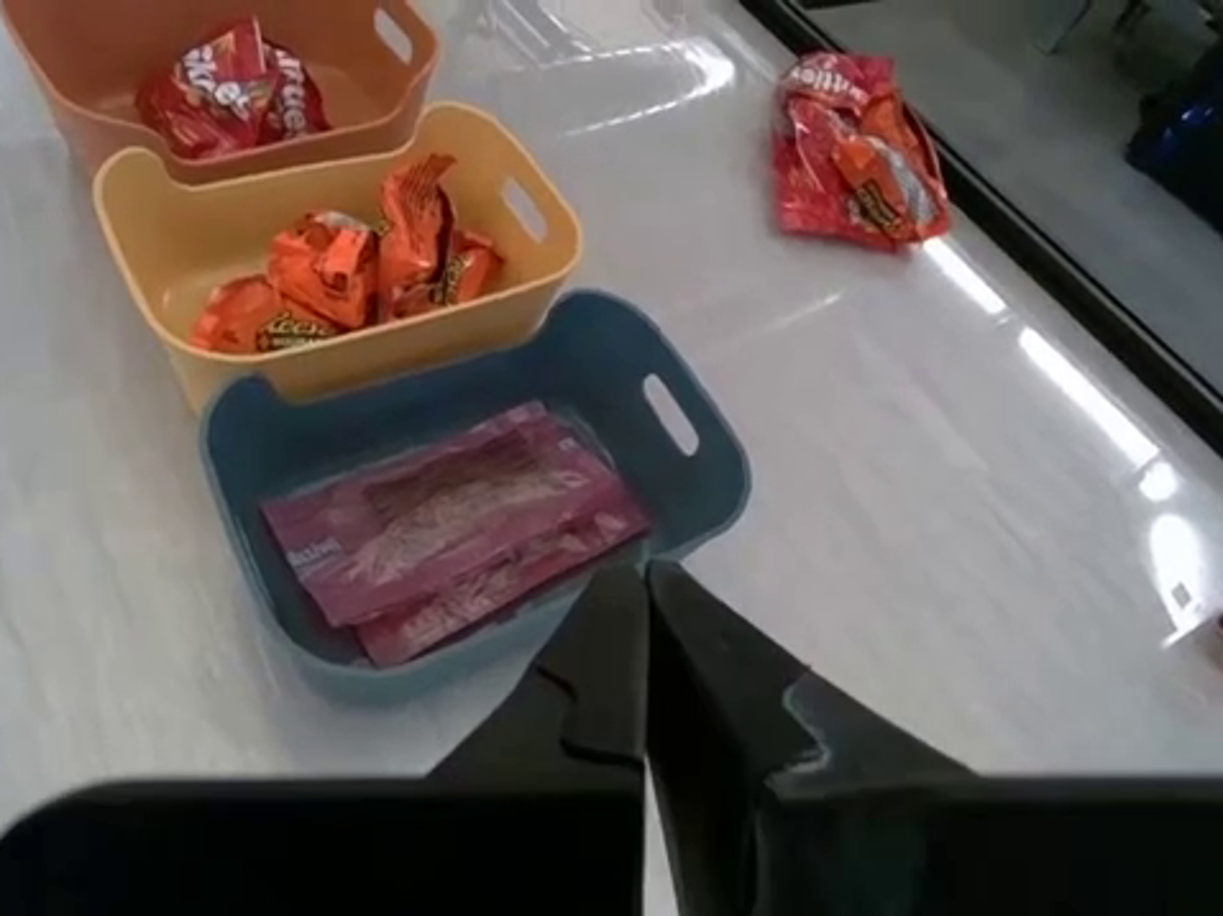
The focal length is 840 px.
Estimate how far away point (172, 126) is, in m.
0.345
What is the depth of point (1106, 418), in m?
0.427
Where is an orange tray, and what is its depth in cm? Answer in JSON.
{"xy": [98, 42], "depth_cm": 34.9}
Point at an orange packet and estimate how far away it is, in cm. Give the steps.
Location: (326, 252)
Edges: (269, 271), (377, 271)
Size in pixels = 377 - 269 = 108 px
Actual size ≈ 4.0 cm
Depth = focal length × actual size / size in pixels = 840 × 4.0 / 108 = 31.1 cm
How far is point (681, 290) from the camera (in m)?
0.403
